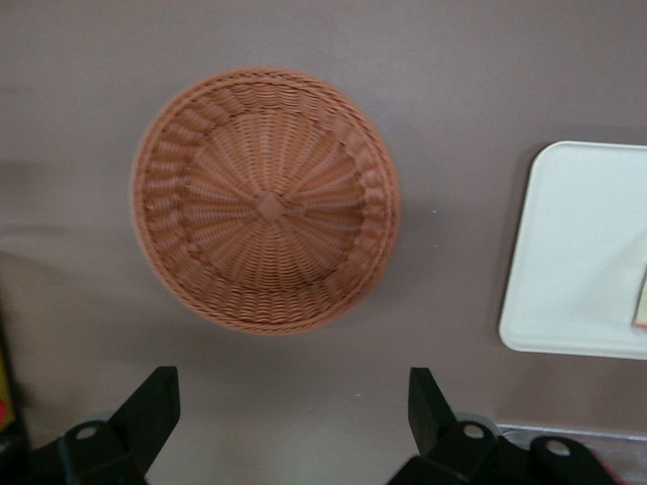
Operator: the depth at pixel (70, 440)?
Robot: 10 centimeters
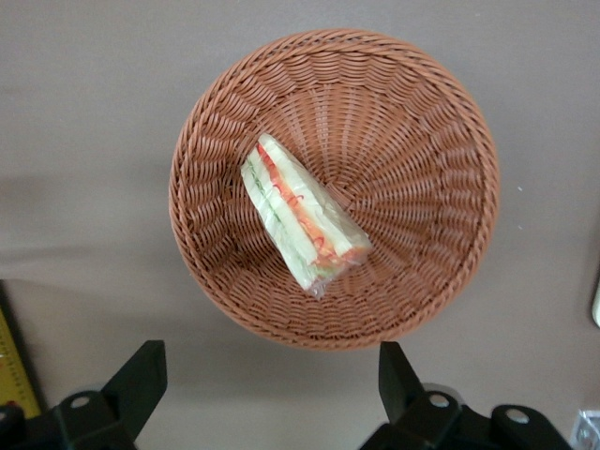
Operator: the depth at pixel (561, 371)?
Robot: 45 centimeters
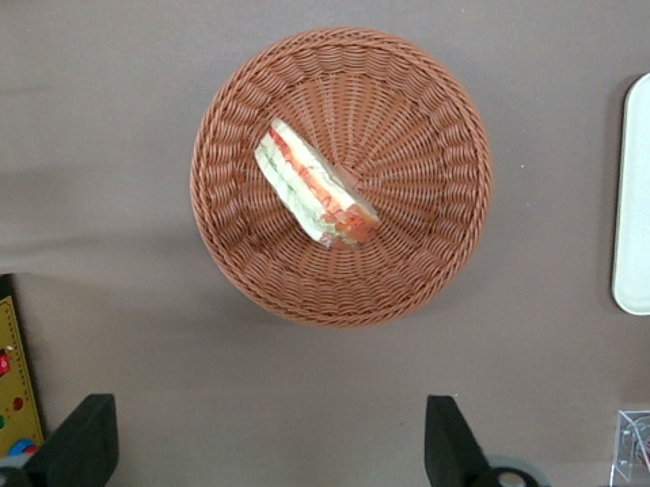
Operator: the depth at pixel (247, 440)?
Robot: 64 centimeters
